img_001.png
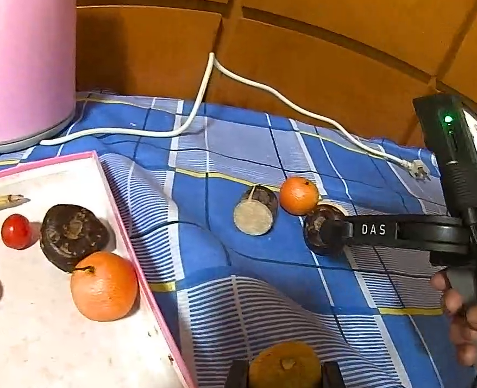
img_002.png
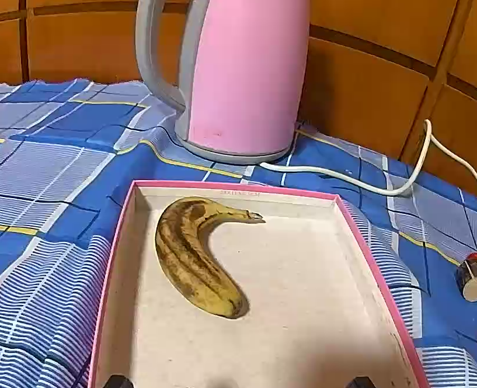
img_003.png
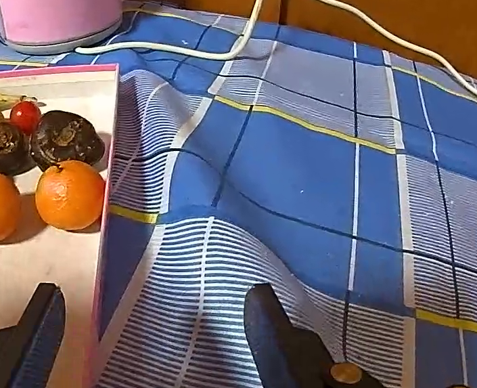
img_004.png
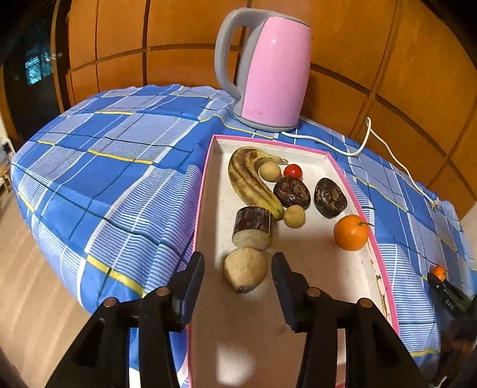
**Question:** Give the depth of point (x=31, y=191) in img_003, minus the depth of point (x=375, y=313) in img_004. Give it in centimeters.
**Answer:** 18.7

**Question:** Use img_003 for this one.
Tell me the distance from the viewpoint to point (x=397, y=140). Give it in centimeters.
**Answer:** 34.2

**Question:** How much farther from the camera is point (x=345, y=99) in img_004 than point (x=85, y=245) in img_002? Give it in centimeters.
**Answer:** 10.1

